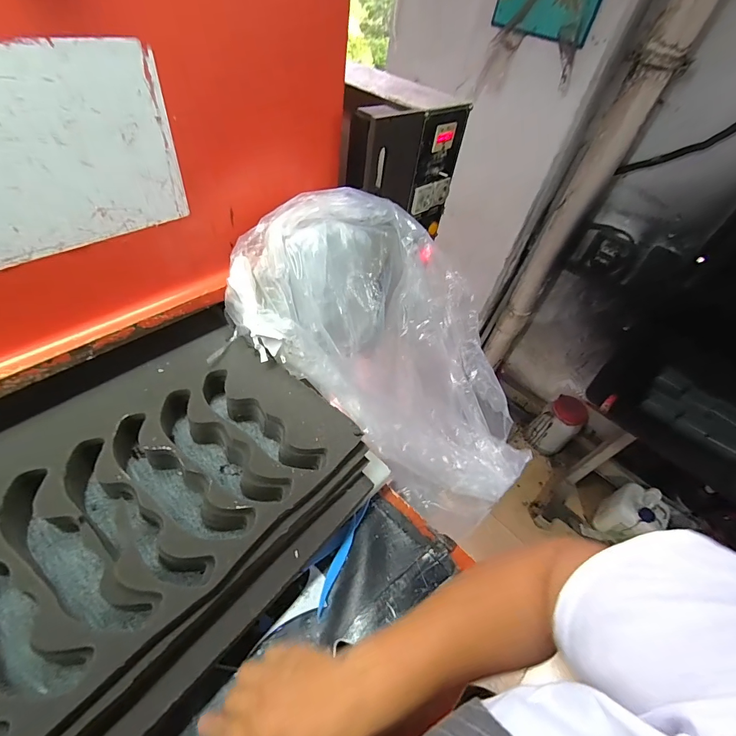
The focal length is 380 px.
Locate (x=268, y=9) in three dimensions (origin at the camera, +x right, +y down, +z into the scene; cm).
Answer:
(-11.4, -40.8, 42.8)

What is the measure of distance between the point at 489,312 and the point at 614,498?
929 millimetres

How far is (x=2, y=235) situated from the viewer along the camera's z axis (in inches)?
13.85

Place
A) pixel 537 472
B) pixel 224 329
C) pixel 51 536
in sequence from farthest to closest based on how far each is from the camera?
pixel 537 472 > pixel 224 329 > pixel 51 536

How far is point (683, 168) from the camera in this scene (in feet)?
3.691

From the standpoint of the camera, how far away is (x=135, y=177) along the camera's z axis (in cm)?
40.4

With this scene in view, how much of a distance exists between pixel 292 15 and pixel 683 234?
4.300 feet

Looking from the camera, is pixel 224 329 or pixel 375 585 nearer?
pixel 375 585

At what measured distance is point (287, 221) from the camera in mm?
518

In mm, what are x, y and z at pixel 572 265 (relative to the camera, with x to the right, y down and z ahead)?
(792, -398, 1454)

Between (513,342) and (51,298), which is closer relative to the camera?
(51,298)

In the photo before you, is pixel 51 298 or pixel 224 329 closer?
pixel 51 298

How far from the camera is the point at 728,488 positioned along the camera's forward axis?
1.027 metres

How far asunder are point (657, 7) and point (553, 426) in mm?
1420

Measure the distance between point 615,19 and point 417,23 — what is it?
2.232 feet

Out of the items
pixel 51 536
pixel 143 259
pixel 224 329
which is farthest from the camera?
pixel 224 329

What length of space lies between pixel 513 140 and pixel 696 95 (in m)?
0.466

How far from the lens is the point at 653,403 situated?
1.105 metres

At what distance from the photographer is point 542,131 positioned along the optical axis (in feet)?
3.674

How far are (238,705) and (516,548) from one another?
61.22 inches

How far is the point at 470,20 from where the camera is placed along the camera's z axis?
1109mm

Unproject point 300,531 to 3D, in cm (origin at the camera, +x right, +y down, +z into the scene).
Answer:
(-8.0, 19.3, 44.6)

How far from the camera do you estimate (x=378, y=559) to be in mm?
486
